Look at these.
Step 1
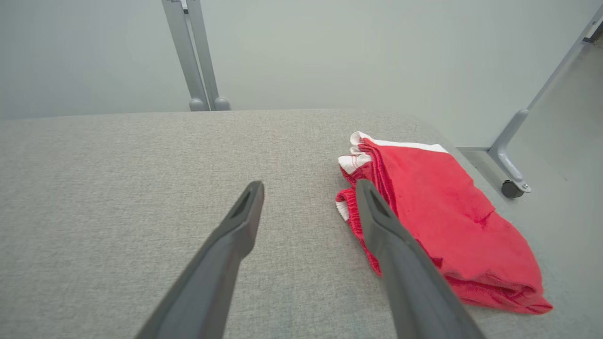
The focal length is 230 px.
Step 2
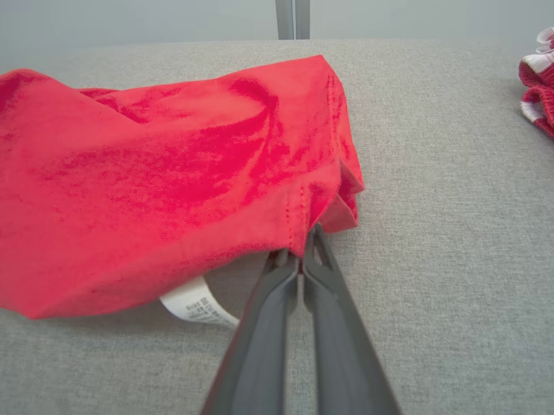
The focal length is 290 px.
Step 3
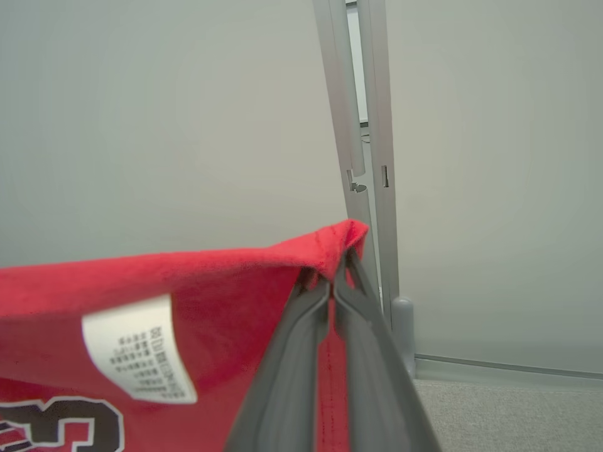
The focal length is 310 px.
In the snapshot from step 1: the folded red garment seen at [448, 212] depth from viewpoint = 18.3 centimeters
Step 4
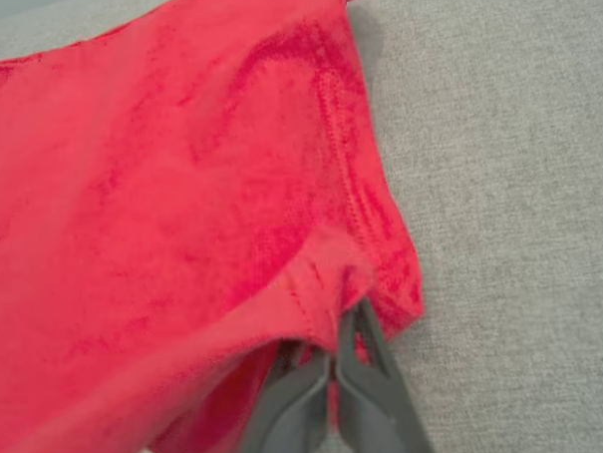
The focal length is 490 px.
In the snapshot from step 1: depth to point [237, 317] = 16.5 centimeters
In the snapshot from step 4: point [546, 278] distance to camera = 16.0 centimeters
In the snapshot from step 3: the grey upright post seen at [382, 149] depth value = 44.0 centimeters
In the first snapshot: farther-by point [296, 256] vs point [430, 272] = 13.5 centimeters
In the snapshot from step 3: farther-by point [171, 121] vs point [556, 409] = 23.1 centimeters
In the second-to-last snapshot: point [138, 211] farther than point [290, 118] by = 16.2 centimeters
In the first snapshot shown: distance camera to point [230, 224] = 8.3 centimeters
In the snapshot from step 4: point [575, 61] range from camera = 20.9 centimeters
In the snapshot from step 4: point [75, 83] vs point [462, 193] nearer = point [462, 193]
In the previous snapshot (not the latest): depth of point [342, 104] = 42.3 centimeters
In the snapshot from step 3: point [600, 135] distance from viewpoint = 35.5 centimeters
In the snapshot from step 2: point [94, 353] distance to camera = 16.0 centimeters
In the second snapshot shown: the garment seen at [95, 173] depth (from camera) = 20.9 centimeters
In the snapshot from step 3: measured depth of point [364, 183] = 47.4 centimeters
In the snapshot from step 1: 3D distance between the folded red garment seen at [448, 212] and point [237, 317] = 17.9 centimeters
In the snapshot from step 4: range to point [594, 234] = 16.5 centimeters
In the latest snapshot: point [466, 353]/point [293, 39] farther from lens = point [293, 39]
